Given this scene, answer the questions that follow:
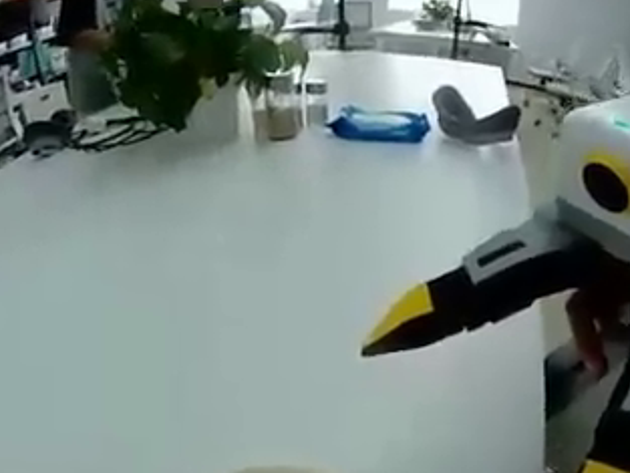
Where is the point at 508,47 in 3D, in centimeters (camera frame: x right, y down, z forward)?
(140.5, -150.2, 278.1)

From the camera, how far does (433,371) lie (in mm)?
311

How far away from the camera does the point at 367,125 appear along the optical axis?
0.751m

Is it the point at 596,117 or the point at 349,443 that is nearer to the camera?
the point at 596,117

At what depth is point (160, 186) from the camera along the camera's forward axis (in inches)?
25.38

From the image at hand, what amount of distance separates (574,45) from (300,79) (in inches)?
197.27

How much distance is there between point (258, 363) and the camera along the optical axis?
328 mm

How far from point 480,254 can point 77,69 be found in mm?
1433

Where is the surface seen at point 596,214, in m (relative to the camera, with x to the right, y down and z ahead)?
(0.120, -0.014, 0.155)

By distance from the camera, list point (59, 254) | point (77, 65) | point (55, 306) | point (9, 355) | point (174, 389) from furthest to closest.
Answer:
point (77, 65) > point (59, 254) > point (55, 306) > point (9, 355) > point (174, 389)

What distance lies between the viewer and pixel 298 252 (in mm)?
459

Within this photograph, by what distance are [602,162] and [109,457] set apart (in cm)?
34.6

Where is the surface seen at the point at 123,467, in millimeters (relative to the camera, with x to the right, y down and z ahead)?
(-140, 156, 247)

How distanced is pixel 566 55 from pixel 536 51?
0.383 m

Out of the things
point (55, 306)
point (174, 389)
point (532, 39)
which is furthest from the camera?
point (532, 39)

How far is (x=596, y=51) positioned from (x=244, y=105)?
16.682 ft

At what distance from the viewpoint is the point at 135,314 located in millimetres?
386

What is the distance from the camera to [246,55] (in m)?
0.688

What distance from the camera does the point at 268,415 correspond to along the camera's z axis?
0.935 feet

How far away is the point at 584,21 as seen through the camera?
3.933 m

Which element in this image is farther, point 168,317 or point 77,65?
point 77,65

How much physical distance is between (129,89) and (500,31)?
10.320 ft

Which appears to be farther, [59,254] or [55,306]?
[59,254]
